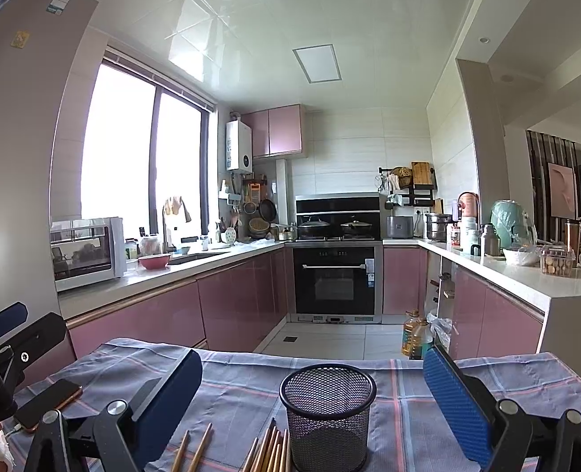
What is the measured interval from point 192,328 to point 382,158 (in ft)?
8.22

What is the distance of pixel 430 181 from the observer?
258.2 centimetres

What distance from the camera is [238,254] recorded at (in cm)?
166.0

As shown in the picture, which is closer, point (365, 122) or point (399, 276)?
point (399, 276)

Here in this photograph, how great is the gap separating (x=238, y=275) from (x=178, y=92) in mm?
1619

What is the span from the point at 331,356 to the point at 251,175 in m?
2.07

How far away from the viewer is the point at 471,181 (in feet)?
5.16

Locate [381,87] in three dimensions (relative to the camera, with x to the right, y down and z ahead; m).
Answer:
(0.821, -1.459, 2.242)

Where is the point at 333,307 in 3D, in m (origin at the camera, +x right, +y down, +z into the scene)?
(0.395, 0.664, 2.456)

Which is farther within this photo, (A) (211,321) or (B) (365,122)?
(B) (365,122)

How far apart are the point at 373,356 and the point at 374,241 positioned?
99.3 cm

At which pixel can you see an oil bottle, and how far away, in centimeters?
[408, 330], 167.2 centimeters

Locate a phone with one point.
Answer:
(47, 406)

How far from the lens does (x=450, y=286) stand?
148.0cm

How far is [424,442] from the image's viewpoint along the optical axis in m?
0.21

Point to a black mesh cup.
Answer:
(328, 421)

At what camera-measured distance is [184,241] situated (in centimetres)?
203.3

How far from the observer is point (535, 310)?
44.8 cm

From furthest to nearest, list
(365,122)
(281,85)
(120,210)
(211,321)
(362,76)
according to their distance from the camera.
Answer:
(365,122) → (281,85) → (362,76) → (120,210) → (211,321)

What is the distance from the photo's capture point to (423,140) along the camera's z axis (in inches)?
103.29

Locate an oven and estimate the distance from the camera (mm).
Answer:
(334,281), 2430 mm

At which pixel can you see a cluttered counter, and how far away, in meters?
(545, 288), 0.454 meters

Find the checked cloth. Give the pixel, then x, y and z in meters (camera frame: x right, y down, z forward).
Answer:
(421, 412), at (0.161, 0.214, 0.256)
